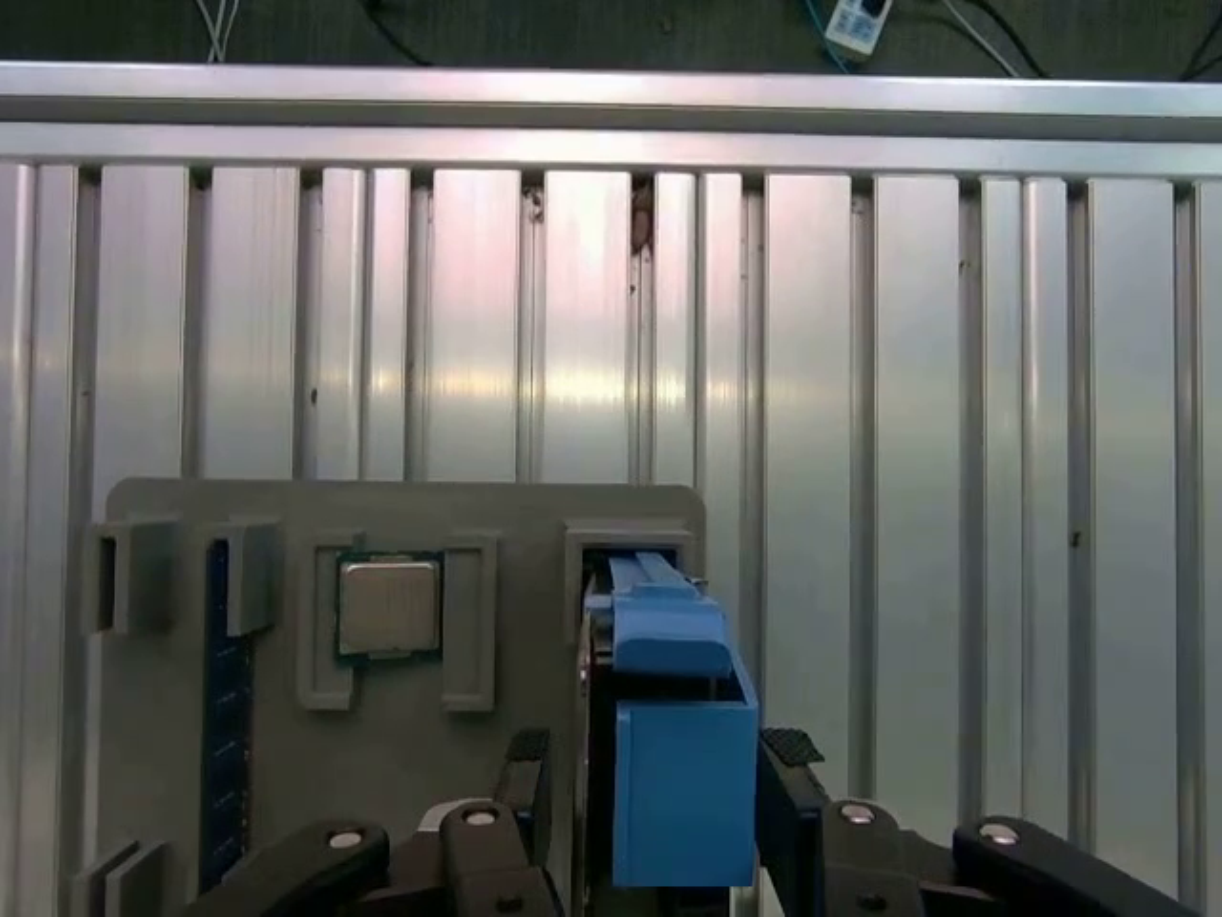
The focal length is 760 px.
need distance the blue memory stick @ (226, 726) to the ribbed aluminium table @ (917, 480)
A. 35.1 cm B. 17.7 cm C. 24.9 cm D. 12.5 cm
Answer:
C.
Looking at the picture, what's the actual width of the square silver processor chip?
A. 4.8 cm B. 3.1 cm
Answer:
B.
In this picture, how far from the camera is the blue memory stick?
A. 43.9 cm B. 24.2 cm C. 13.4 cm D. 79.5 cm
Answer:
B.
